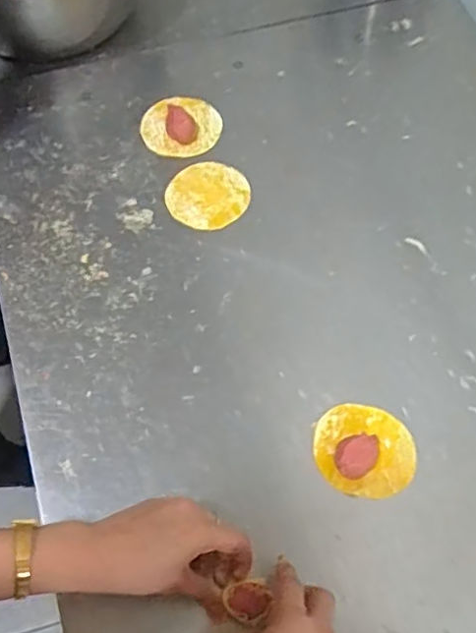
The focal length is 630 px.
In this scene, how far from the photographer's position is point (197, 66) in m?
0.740

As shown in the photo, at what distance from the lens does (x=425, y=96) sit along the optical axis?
0.746m

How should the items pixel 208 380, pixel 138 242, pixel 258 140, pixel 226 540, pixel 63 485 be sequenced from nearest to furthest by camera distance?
pixel 226 540 < pixel 63 485 < pixel 208 380 < pixel 138 242 < pixel 258 140

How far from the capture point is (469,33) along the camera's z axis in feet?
2.539

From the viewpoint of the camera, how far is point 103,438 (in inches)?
20.80

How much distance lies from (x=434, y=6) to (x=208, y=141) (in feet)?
1.070

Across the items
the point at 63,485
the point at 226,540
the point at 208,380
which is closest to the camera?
the point at 226,540

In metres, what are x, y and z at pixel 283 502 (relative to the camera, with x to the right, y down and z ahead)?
(0.037, 0.157, 0.516)

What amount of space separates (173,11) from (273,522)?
59.7 cm

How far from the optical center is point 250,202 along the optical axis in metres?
0.659

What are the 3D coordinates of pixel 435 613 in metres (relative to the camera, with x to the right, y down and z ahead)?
(0.150, 0.231, 0.480)

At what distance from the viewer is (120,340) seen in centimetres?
57.7

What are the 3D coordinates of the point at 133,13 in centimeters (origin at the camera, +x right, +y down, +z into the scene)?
(-12.2, -33.8, 73.9)

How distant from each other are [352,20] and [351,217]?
28.8 centimetres

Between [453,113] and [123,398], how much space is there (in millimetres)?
479

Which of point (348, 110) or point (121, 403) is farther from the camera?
point (348, 110)

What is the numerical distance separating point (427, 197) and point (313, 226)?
0.123 metres

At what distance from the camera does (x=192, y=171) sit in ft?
2.214

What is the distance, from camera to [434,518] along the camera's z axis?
52.1cm

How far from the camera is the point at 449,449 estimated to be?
553 millimetres

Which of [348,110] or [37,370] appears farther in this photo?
[348,110]

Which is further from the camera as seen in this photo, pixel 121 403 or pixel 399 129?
pixel 399 129

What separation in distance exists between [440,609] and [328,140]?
0.471 meters
